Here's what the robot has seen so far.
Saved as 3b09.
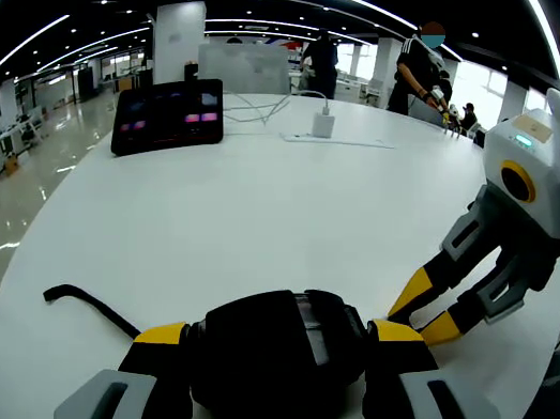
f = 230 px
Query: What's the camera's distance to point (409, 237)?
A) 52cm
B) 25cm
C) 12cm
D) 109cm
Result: B)
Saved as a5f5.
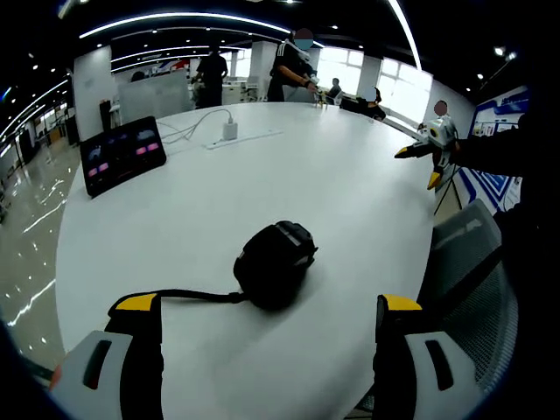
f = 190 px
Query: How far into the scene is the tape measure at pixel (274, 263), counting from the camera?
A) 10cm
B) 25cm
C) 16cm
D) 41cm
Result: C)
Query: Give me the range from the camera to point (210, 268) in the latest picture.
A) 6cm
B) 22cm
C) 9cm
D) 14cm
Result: B)
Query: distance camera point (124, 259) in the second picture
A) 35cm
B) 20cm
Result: B)
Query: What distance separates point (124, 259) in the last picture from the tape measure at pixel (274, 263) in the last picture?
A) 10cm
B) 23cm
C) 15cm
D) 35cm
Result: B)
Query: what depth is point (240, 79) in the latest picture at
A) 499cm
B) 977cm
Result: A)
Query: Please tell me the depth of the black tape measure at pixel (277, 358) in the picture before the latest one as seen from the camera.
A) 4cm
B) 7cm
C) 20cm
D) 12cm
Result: B)
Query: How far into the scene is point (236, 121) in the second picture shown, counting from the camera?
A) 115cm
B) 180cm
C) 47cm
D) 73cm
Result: D)
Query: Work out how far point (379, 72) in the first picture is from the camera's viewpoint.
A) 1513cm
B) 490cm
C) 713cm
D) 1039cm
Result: B)
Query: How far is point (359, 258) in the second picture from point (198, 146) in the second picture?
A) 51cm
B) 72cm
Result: A)
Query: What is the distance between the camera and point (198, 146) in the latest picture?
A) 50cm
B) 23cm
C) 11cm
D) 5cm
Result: A)
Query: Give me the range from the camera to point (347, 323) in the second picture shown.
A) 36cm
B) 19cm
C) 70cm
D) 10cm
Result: B)
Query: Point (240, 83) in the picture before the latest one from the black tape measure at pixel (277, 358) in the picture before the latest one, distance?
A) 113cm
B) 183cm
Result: A)
